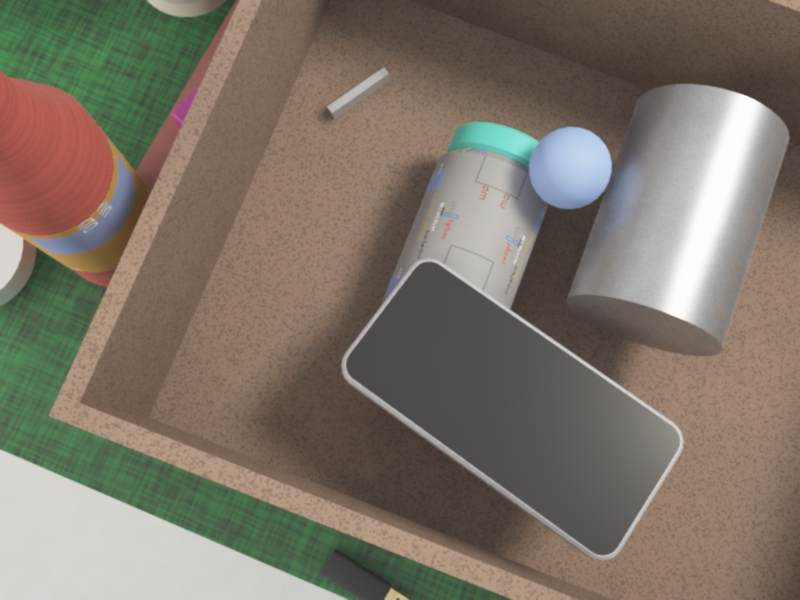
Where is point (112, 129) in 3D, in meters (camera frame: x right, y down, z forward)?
(-0.166, -0.098, 0.512)

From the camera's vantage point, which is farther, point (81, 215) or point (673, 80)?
point (673, 80)

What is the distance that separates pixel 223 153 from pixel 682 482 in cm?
29.9

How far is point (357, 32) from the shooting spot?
525 mm

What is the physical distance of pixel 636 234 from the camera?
410 mm

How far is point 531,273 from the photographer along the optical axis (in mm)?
502

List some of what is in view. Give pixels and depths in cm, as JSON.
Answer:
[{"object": "ball", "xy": [570, 168], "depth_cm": 41.9}]

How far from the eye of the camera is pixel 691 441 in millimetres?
488

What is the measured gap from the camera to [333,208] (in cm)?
50.5

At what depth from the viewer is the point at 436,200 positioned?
1.485 ft

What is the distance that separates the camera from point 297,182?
0.507 meters

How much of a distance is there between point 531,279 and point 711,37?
15.6 centimetres

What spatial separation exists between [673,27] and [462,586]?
1.024 ft

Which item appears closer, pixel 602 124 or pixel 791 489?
pixel 791 489

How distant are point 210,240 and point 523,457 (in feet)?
0.648

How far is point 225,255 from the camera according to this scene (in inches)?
19.59

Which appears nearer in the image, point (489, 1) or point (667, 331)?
point (667, 331)

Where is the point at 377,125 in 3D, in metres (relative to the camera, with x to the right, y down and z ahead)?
(-0.013, -0.101, 0.514)
